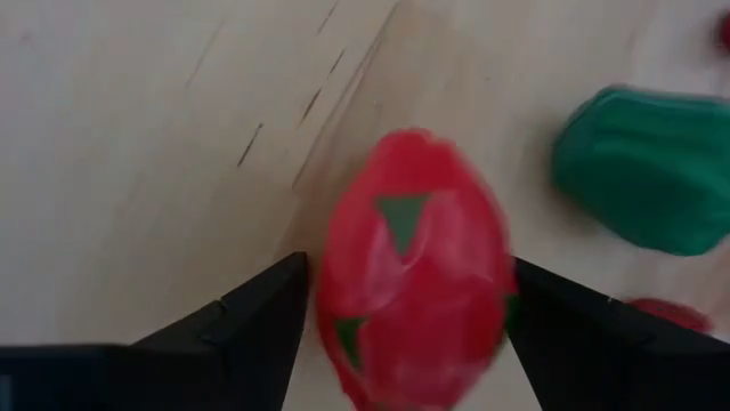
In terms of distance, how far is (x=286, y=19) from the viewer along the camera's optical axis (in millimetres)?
109

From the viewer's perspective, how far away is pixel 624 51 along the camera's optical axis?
0.473ft

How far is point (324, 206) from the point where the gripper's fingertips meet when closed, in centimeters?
3.1

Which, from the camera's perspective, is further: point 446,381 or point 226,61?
point 226,61

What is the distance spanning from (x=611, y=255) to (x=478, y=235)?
0.092m

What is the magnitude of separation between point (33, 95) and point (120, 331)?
0.212 ft

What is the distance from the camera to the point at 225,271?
10.6cm

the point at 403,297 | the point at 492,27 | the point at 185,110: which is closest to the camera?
the point at 403,297

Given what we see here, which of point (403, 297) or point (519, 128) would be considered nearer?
point (403, 297)

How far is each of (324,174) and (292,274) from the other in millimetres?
35

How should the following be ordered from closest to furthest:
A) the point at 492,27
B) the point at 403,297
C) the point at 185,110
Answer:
1. the point at 403,297
2. the point at 185,110
3. the point at 492,27

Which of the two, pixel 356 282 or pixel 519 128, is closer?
pixel 356 282

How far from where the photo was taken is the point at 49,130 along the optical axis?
0.094m

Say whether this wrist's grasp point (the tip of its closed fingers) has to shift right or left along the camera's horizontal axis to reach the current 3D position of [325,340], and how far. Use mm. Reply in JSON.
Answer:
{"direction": "left", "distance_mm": 20}

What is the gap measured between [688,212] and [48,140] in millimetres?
173

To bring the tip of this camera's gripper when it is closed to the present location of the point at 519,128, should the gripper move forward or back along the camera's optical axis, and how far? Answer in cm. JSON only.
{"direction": "forward", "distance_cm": 2.2}

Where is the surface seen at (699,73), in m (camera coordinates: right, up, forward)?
(0.141, 0.058, 0.155)

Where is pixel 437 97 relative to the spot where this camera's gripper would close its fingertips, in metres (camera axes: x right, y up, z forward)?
(0.013, 0.056, 0.013)

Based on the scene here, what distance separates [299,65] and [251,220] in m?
0.048

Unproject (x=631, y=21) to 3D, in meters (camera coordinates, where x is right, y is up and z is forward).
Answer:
(0.105, 0.075, 0.145)

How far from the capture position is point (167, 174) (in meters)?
0.101

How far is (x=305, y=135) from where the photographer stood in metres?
0.111

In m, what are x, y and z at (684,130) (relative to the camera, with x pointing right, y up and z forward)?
(0.090, 0.022, 0.104)

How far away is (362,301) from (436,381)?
0.081 feet

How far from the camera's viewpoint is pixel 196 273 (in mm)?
104

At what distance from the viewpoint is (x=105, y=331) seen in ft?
0.320

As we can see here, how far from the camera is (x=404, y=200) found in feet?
0.278
